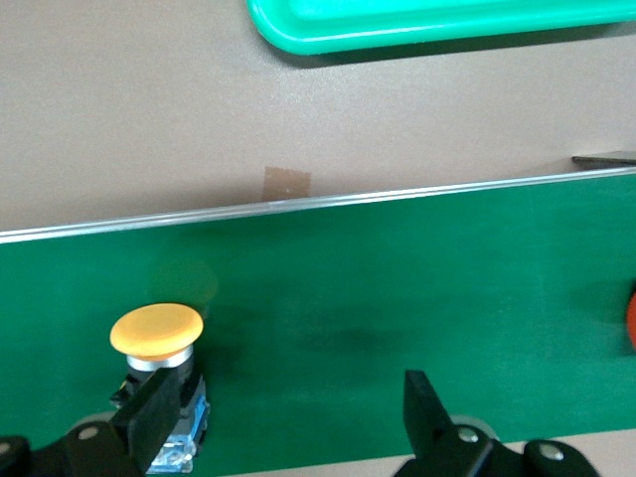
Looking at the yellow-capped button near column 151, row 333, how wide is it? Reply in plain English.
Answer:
I'd estimate 1.5 inches.
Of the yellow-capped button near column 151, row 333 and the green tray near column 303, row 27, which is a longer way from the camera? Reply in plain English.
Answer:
The green tray, I'd say.
